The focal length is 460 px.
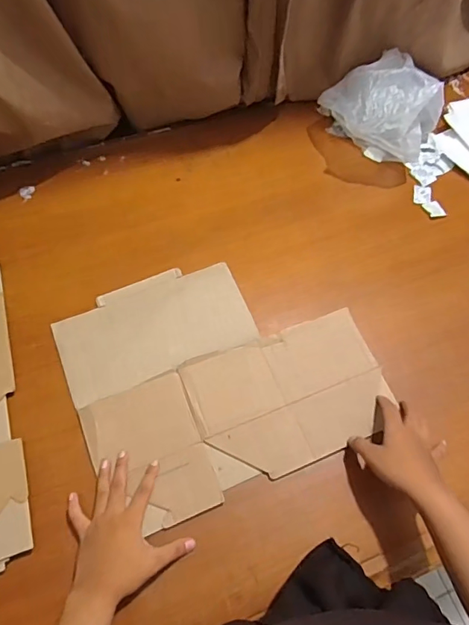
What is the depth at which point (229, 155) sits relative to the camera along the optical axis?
79.4 cm

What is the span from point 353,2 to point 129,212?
0.460 m

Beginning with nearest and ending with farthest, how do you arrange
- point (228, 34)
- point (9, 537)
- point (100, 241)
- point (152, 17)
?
point (9, 537)
point (152, 17)
point (228, 34)
point (100, 241)

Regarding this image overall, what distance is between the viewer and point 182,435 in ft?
1.935

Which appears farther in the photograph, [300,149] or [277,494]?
[300,149]

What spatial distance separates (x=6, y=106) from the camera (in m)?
0.601

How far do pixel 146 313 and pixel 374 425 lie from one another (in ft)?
1.123

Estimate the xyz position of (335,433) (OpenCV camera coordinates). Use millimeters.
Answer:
(130, 156, 597)

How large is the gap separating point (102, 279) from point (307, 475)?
1.363 ft

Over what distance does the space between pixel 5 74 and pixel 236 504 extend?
597mm

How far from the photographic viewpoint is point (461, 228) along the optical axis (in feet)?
2.404

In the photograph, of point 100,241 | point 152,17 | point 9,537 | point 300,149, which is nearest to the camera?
point 9,537

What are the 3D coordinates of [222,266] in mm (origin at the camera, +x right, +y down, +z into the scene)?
(-19, -69, 694)

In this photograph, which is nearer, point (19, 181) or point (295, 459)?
point (295, 459)

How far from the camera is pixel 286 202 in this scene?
2.492 ft

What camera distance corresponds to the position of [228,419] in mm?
599

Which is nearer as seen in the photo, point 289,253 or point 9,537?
point 9,537

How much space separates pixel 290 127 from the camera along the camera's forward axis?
830mm

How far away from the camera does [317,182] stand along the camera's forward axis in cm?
77.9

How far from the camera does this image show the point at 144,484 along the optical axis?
0.543 meters

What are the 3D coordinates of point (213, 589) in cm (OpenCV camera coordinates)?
(-2.3, 30.8, 51.6)

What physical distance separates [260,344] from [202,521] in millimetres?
237

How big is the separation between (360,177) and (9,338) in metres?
0.601
